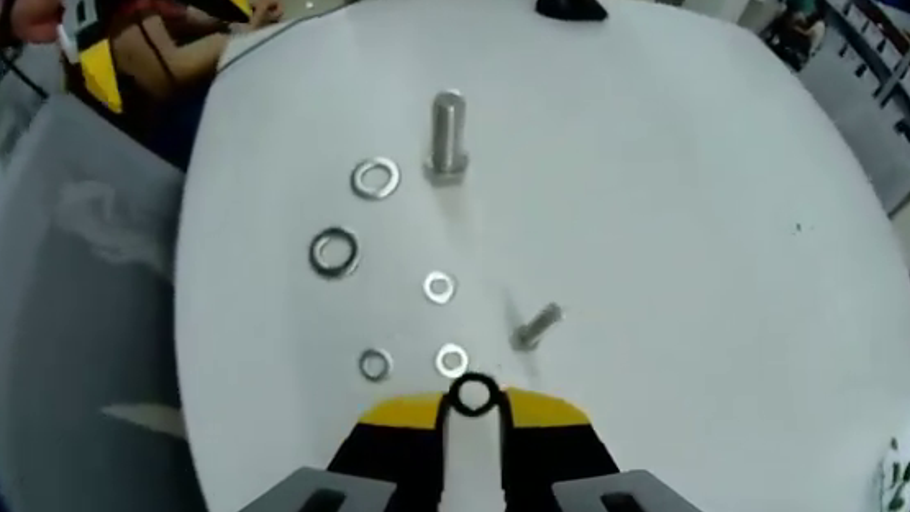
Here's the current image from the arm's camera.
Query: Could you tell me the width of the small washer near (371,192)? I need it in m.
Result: I'd say 0.036 m.
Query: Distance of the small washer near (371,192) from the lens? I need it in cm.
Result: 23.9 cm or so.
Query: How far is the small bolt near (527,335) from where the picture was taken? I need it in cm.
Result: The depth is 18.2 cm.
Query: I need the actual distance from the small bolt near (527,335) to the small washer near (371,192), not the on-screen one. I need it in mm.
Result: 142 mm
